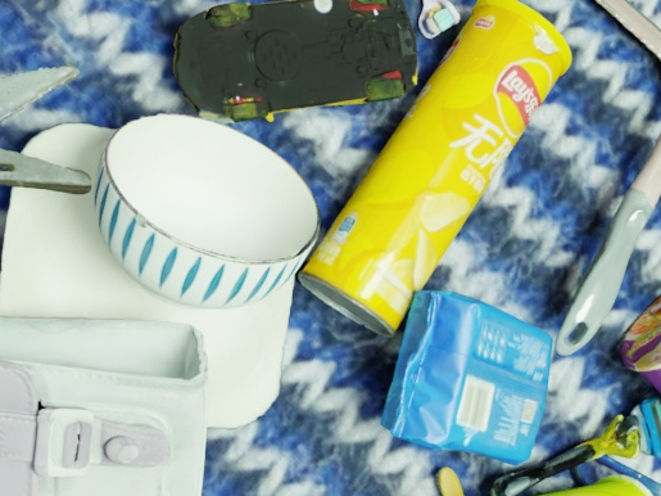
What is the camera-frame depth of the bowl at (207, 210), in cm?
62.9
